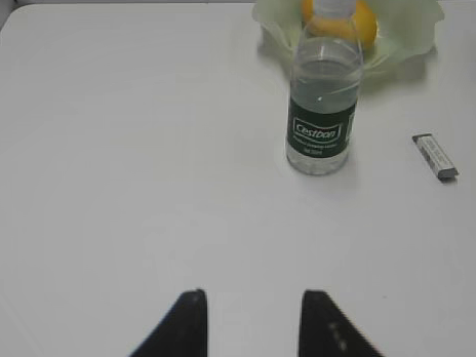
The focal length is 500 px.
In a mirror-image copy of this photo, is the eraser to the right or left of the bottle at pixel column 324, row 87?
left

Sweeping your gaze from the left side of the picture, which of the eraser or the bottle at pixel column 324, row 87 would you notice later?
the eraser

